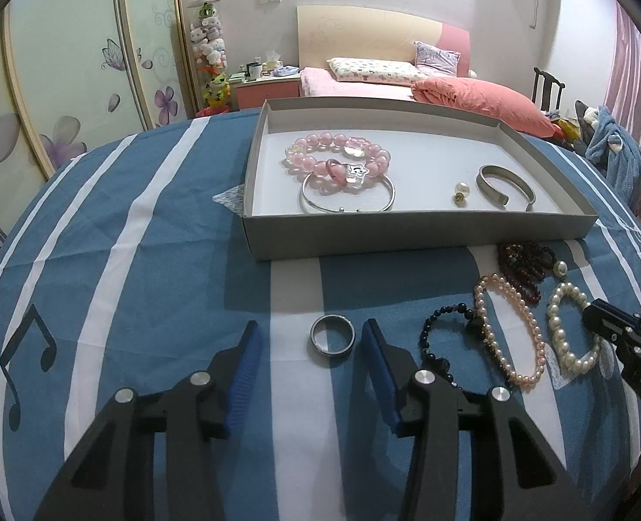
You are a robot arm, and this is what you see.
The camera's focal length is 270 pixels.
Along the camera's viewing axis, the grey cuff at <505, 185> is 22 centimetres out.
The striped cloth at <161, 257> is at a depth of 16 centimetres.
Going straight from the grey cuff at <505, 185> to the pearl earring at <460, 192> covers 8 centimetres.
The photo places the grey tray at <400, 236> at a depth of 15 centimetres.
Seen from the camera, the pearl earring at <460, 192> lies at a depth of 19 centimetres.
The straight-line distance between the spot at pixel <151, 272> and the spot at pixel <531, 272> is 26 centimetres.
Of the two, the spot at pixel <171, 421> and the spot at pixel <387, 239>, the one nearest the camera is the spot at pixel <171, 421>.
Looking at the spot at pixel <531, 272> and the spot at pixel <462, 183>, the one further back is the spot at pixel <462, 183>.
